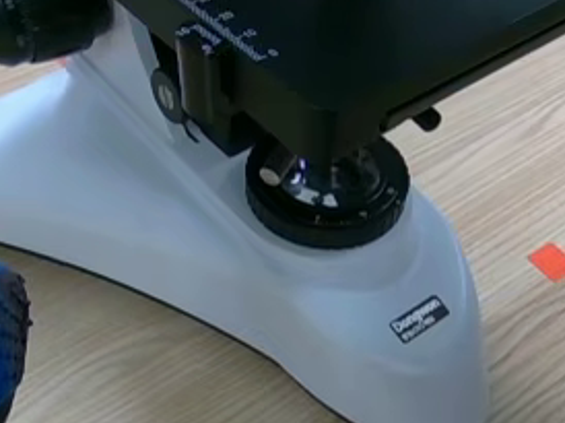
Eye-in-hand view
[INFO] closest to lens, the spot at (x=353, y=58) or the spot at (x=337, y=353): spot at (x=353, y=58)
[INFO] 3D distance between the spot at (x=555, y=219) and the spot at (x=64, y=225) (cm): 25.0
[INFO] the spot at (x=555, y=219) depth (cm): 43.1
